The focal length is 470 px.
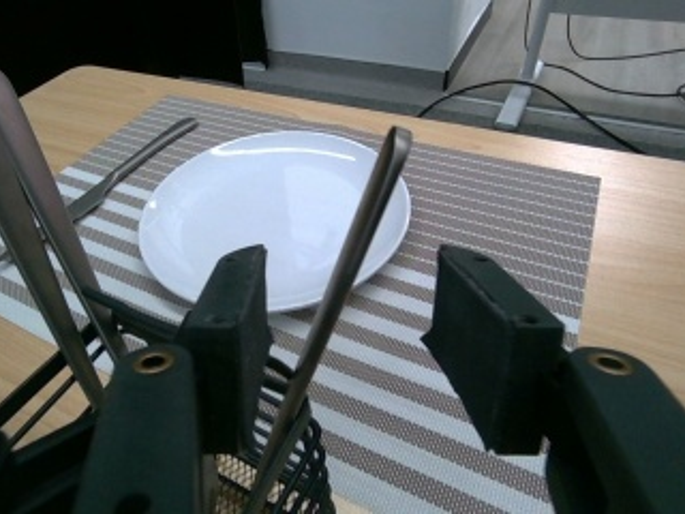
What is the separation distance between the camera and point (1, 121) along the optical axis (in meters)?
0.125

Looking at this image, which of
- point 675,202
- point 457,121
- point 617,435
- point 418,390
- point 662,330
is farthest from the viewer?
point 457,121

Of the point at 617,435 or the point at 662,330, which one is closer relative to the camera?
the point at 617,435

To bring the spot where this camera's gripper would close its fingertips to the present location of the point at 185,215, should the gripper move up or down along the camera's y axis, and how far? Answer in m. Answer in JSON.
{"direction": "up", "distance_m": 0.041}

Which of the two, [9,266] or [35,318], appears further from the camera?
[9,266]

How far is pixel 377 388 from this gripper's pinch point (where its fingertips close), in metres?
0.161

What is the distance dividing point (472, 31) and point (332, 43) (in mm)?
603

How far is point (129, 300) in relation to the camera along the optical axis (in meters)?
0.310

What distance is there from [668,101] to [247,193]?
1.822 meters

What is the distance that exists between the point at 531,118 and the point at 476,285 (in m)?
1.731

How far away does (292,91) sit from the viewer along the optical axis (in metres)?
1.885

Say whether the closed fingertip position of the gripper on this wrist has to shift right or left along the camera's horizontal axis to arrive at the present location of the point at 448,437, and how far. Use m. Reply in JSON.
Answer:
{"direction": "right", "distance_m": 0.052}

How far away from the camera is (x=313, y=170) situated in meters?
0.395

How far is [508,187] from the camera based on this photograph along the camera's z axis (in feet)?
1.239

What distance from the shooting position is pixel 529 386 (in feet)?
0.256

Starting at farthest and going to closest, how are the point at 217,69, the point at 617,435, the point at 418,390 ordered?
the point at 217,69 > the point at 418,390 > the point at 617,435

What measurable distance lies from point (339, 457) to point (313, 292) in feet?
0.320

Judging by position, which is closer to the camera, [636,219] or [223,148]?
[636,219]

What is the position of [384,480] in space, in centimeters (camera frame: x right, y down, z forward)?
(2.0, 10.9, 22.6)

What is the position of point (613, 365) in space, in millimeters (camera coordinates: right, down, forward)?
(41, 16, 73)

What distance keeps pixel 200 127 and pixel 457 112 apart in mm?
1426

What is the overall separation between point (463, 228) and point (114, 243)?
0.266m

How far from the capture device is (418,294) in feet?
1.000

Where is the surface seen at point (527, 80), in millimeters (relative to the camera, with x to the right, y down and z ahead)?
(670, -642, 1733)

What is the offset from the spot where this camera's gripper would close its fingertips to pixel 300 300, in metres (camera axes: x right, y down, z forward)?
(-0.027, 0.018, 0.169)

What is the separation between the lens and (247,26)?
191.9 cm

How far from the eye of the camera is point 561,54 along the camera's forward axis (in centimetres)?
195.8
